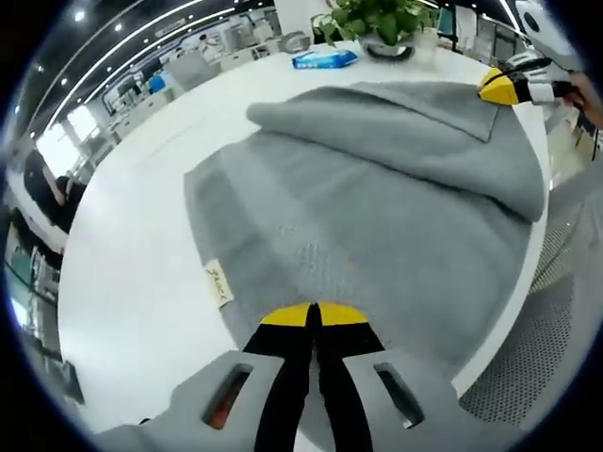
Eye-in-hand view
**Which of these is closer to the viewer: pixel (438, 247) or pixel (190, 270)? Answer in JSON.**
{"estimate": "pixel (438, 247)"}

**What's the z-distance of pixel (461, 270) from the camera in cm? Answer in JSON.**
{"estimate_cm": 11.0}

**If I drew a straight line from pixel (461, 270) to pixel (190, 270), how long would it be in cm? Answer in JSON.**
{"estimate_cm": 21.8}

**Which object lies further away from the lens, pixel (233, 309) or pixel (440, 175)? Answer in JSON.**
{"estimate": "pixel (440, 175)"}

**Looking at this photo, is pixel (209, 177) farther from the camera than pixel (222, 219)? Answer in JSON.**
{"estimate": true}

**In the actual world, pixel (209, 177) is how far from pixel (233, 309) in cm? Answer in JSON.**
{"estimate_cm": 16.0}

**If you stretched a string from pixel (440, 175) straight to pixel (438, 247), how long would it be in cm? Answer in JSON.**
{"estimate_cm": 6.7}

